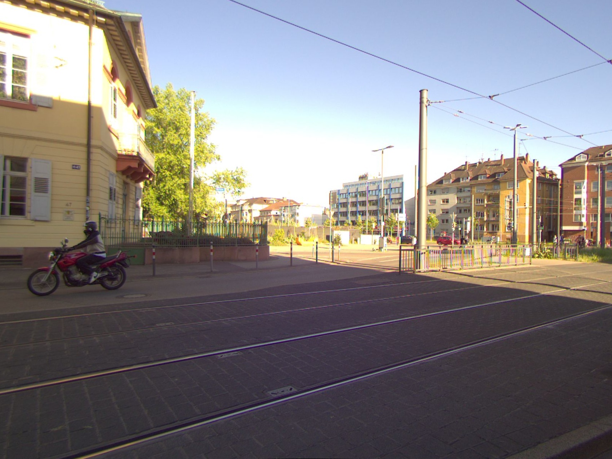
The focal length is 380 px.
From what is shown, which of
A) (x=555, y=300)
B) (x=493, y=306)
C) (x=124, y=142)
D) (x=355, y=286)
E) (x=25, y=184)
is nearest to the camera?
(x=493, y=306)

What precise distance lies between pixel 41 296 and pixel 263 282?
4.99 meters

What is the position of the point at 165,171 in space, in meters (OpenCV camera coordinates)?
(-18.77, -7.45, 50.77)

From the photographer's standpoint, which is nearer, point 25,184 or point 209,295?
point 209,295

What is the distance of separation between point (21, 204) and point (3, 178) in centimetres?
97

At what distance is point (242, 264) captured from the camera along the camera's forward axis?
49.6 ft

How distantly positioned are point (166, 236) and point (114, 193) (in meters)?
3.41

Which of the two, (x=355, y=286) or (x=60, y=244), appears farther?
(x=60, y=244)

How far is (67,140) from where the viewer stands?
13529 mm

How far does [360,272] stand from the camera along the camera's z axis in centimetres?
1311

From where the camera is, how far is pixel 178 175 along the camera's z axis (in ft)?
181

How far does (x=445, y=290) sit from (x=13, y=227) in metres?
13.8

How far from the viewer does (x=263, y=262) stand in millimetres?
15847

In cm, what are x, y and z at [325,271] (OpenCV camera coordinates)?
(71, 144, 1349)

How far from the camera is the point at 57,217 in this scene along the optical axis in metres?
13.4

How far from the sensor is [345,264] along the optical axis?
52.0ft

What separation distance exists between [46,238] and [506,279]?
15.2 metres

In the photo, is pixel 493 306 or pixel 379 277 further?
pixel 379 277

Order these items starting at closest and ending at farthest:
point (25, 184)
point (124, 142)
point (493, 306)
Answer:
1. point (493, 306)
2. point (25, 184)
3. point (124, 142)

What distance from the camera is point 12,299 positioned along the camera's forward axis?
25.3ft

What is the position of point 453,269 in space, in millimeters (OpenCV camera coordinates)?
(5347, 1400, 13584)

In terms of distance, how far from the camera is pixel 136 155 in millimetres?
16532

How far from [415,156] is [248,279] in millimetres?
7495
